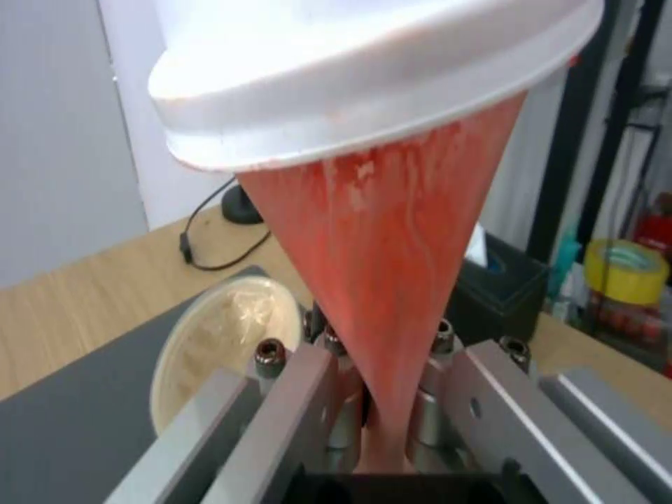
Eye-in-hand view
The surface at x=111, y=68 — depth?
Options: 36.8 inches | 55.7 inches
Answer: 36.8 inches
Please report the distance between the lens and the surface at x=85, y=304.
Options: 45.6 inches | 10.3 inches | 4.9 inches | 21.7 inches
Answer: 21.7 inches
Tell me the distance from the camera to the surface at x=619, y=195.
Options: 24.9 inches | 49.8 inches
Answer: 49.8 inches
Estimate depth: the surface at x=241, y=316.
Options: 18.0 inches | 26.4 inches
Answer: 18.0 inches
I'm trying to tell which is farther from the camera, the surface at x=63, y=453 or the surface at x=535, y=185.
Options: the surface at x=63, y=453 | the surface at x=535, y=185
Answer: the surface at x=535, y=185
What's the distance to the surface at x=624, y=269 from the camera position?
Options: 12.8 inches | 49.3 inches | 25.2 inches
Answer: 25.2 inches
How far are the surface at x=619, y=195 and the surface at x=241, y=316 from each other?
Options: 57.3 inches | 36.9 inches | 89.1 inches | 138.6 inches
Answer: 57.3 inches
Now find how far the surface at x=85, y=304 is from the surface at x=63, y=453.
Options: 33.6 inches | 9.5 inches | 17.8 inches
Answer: 9.5 inches
